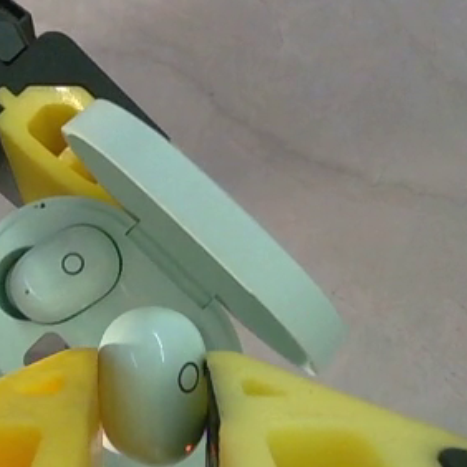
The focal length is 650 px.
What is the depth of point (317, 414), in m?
0.071
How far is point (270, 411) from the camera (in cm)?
7.1
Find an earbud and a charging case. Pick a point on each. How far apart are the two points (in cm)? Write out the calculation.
Earbud: at (153, 350), depth ≈ 8.6 cm
Charging case: at (196, 254), depth ≈ 10.2 cm
Offset in the image plane ≈ 1.2 cm
Depth offset = 10.2 - 8.6 = 1.6 cm
Distance = √(offset in the image plane² + depth offset²) = √(1.2² + 1.6²) = 2.0 cm
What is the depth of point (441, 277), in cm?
35.7
